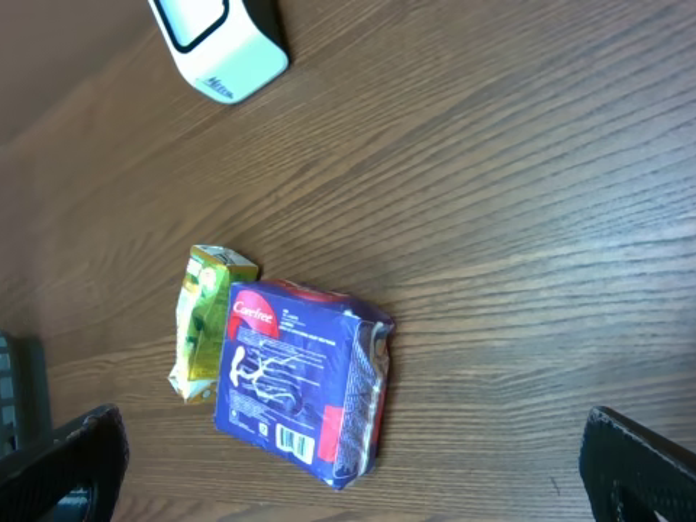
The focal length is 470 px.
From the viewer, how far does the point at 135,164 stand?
55.6 centimetres

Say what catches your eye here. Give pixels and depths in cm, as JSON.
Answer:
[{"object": "white scanner", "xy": [218, 35], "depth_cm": 38.9}, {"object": "blue-purple packet", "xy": [297, 380], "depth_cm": 31.9}, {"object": "green pouch", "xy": [205, 319], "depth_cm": 40.7}]

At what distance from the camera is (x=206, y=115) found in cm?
48.8

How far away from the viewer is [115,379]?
0.551 m

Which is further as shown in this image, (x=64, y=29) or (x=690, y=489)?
(x=64, y=29)

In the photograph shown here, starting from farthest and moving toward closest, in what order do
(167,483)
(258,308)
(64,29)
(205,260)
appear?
1. (64,29)
2. (167,483)
3. (205,260)
4. (258,308)

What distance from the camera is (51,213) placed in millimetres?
669

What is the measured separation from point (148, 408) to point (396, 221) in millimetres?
354

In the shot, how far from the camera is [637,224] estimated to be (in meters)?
0.267

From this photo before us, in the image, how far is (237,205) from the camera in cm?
45.4

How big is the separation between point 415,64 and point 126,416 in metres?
0.480

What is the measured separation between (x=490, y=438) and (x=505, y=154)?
0.616ft

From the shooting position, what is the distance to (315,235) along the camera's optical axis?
39.8 cm

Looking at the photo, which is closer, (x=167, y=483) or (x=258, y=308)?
(x=258, y=308)

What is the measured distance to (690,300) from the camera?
25.0 cm

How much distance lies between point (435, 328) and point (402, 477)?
112mm

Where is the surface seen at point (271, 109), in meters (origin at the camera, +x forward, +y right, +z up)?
(0.436, -0.071, 0.141)

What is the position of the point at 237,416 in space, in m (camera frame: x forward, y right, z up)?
(0.358, -0.084, -0.118)
